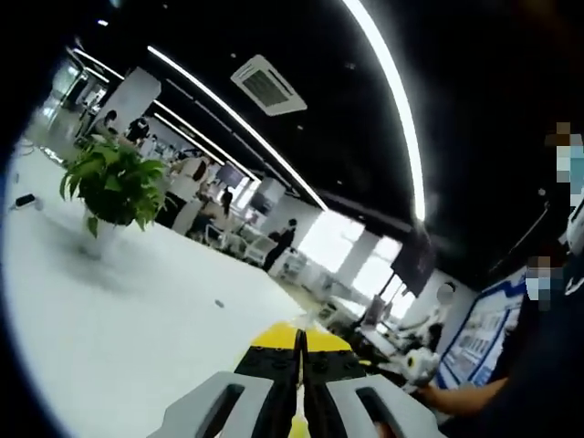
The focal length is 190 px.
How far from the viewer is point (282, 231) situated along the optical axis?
12.432ft

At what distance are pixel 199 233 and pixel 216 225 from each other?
12.90 inches

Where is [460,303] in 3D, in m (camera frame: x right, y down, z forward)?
(3.713, 1.520, 3.202)

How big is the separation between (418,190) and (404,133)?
903 mm

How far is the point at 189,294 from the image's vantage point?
543 millimetres

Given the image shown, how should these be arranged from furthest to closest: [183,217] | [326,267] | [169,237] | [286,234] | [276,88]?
[326,267] > [286,234] > [183,217] > [276,88] > [169,237]

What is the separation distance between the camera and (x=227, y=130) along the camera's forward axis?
14.624ft

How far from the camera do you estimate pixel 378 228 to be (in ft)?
17.012

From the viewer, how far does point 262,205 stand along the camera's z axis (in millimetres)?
3966

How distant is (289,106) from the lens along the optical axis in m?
2.028

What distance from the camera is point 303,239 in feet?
20.194

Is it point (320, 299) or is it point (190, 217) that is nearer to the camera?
point (190, 217)

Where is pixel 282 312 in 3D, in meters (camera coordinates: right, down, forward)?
(-0.100, 0.379, 0.938)

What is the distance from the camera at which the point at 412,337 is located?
1.763 meters

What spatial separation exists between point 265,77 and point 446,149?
2265 mm

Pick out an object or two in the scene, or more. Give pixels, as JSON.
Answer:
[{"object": "white worktop", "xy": [138, 318]}, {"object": "potted plant", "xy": [114, 188]}, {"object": "yellow block", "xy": [306, 338]}]

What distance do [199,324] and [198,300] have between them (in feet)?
0.404

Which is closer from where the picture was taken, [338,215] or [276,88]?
[276,88]
